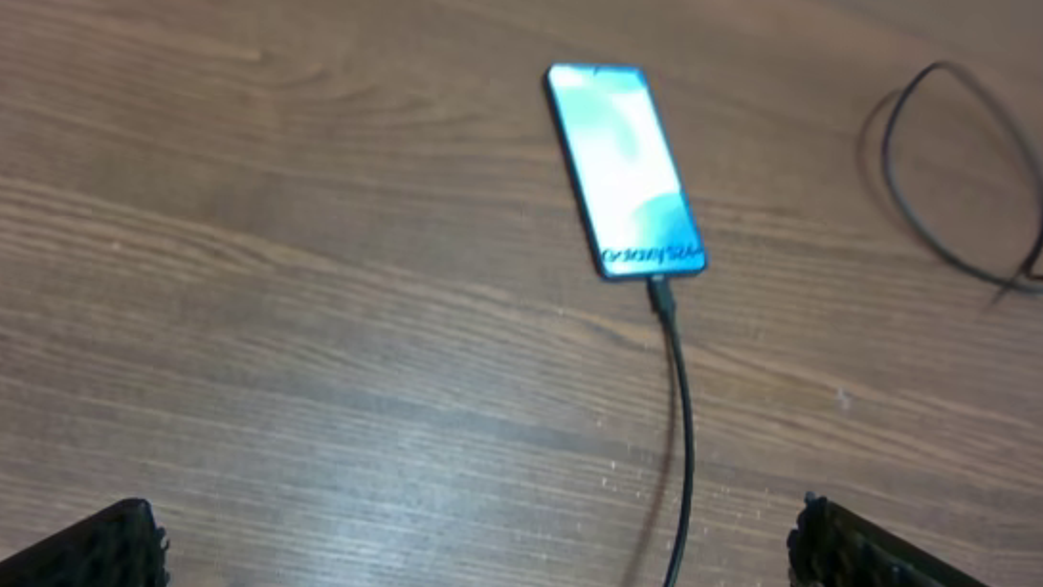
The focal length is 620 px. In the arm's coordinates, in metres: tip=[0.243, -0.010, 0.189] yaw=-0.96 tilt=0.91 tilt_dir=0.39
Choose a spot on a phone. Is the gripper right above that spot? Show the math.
Phone: pixel (643, 236)
Spot straight below the gripper: (326, 575)
Offset right in the image ≈ 0.170 m
Offset up in the image ≈ 0.195 m
Image right, in the arm's axes = (cos(yaw), sin(yaw)) = (cos(-0.96), sin(-0.96)) = (0.574, -0.819)
Image up, in the arm's axes = (-sin(yaw), cos(yaw)) = (0.819, 0.574)
Move = offset right × image right + offset up × image up = 0.170 × (0.574, -0.819) + 0.195 × (0.819, 0.574) = (0.257, -0.027) m
Target = tip + move = (0.243, -0.010) + (0.257, -0.027) = (0.500, -0.037) m
Length of the move = √(0.257² + (-0.027)²) = 0.258 m
Lined up (within 0.02 m)? 0.258 ≥ 0.02, so no
